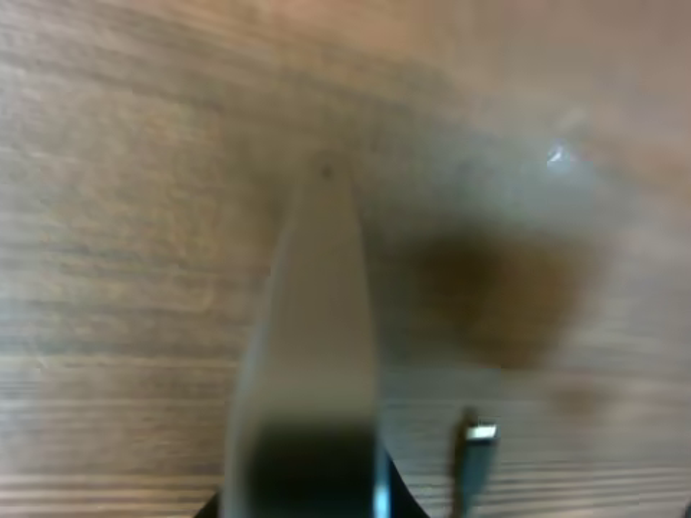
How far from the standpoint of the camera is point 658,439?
9.16 inches

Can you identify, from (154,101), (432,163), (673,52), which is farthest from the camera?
(673,52)

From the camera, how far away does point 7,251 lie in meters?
0.10

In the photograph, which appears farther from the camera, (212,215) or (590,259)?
(590,259)

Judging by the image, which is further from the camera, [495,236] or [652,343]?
[652,343]

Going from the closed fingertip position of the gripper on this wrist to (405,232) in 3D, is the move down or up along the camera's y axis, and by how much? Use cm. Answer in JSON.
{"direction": "up", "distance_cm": 4.2}

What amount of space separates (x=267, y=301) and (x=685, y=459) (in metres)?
0.25

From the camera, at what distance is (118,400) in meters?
0.12

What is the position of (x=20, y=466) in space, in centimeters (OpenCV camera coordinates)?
(-8.5, 5.4, 11.6)

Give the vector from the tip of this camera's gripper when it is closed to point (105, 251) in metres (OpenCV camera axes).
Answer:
(-0.051, -0.036, 0.014)

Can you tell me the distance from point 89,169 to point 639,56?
0.17 meters

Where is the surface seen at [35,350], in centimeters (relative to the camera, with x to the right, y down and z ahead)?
(-7.6, 2.2, 10.9)

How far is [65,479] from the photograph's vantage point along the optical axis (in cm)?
12.1

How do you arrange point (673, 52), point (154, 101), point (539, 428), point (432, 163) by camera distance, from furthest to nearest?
1. point (539, 428)
2. point (673, 52)
3. point (432, 163)
4. point (154, 101)

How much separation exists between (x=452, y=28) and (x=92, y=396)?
0.14 m

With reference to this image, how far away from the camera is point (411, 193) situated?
0.454 ft

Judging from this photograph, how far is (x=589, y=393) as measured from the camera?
0.20m

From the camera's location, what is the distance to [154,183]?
109mm

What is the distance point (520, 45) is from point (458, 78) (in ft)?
0.07

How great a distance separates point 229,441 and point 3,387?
2.47 inches

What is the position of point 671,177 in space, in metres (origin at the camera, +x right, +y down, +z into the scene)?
(0.122, -0.031, 0.181)

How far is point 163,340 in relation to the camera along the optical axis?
121mm

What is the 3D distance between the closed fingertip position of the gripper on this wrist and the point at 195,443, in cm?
5.8

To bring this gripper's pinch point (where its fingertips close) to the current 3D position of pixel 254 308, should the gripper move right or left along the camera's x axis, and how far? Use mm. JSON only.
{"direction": "left", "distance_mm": 19}

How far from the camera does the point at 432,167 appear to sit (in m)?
0.14

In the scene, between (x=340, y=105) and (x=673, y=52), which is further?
(x=673, y=52)

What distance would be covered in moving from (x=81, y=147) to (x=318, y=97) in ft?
0.19
